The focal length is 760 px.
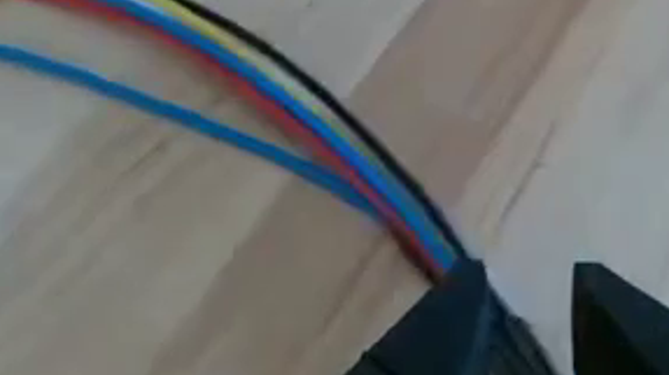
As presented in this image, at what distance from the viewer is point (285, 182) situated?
0.470 feet

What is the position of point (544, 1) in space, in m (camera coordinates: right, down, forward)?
(0.043, -0.038, 0.150)

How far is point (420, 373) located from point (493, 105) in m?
0.082

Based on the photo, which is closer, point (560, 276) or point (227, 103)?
point (560, 276)

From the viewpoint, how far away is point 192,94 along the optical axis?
0.154 metres

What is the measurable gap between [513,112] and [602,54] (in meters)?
0.022

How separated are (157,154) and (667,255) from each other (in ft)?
0.313

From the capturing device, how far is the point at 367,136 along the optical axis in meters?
0.144

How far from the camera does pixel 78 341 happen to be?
0.451 ft

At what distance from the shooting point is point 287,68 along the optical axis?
0.501ft

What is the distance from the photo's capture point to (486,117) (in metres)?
0.142

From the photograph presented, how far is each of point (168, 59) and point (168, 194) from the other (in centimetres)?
3.0

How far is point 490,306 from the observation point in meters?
0.092

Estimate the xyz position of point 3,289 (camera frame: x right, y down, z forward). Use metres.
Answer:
(-0.057, 0.018, 0.144)

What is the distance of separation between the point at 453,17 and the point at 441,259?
0.052 meters

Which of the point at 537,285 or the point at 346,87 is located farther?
the point at 346,87

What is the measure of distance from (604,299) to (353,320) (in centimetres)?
5.4

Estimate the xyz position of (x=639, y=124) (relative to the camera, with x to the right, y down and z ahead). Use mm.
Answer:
(57, -12, 136)

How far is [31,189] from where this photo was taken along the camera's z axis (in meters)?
0.151

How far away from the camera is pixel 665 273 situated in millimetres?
125
